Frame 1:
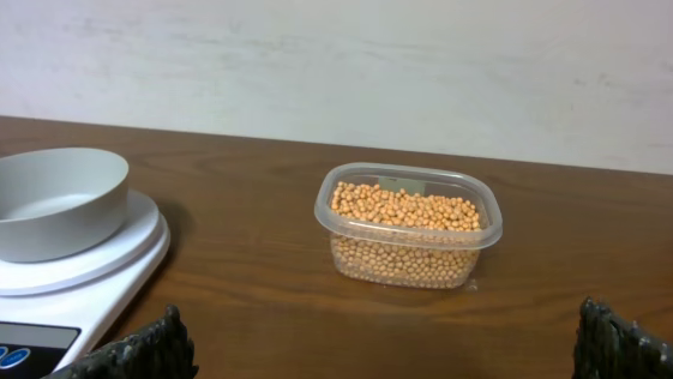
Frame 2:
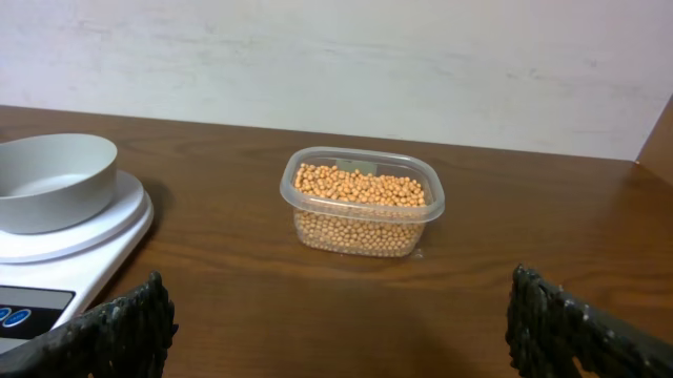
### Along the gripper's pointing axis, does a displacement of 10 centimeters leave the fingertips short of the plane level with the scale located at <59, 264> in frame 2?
Yes

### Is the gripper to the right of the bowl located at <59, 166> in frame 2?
Yes

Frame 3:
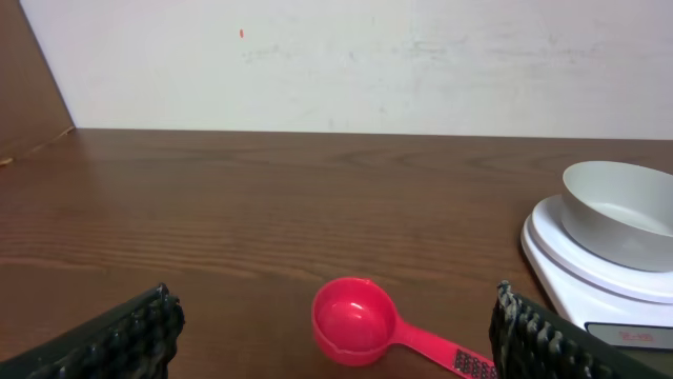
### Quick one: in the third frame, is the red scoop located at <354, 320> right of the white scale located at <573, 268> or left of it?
Left

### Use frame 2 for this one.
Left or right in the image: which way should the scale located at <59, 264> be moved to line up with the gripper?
Right

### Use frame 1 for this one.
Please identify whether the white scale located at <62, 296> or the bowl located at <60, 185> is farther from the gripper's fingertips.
The bowl

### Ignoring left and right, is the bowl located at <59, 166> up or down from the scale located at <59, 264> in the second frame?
Up

